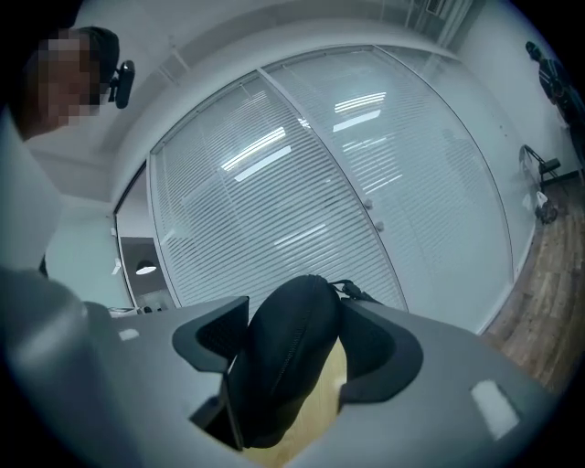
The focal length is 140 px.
Please report the distance between the lens and the surface at [192, 160]. Reply in plain English.
Close to 714 mm.
How far is it from the surface at [366, 176] over to the surface at [364, 168]? Reply in plain English.
40 mm
need distance the surface at [271, 211] to the surface at [202, 145]
Reply in plain English.
Just about 684 mm.
What depth does the camera see the surface at [263, 234] at? Reply in plain English.
Around 599 mm.
The surface at [192, 160] is how far from the surface at [263, 234]? Reply in plain English.
Somewhere around 711 mm.
